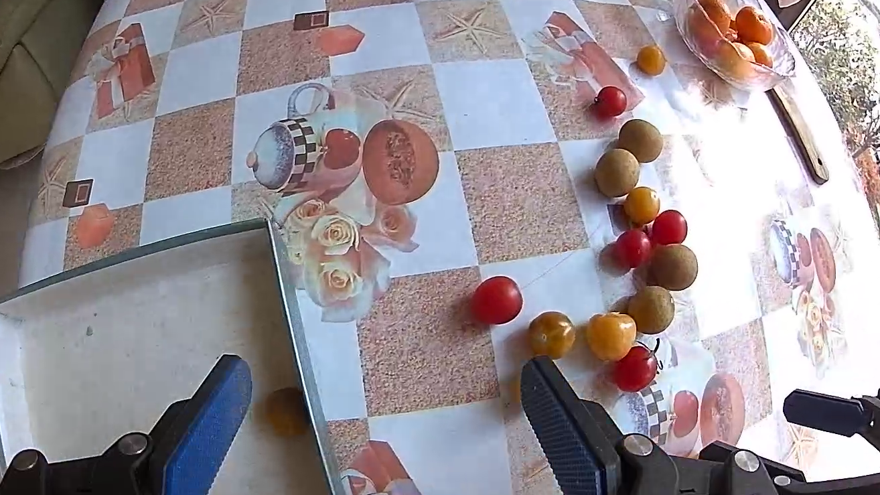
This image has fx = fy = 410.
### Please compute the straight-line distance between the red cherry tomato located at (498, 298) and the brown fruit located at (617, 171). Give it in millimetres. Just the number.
97

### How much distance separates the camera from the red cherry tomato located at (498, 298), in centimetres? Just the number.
18.0

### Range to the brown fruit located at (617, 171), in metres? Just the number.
0.193

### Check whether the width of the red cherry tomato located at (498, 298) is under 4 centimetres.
yes

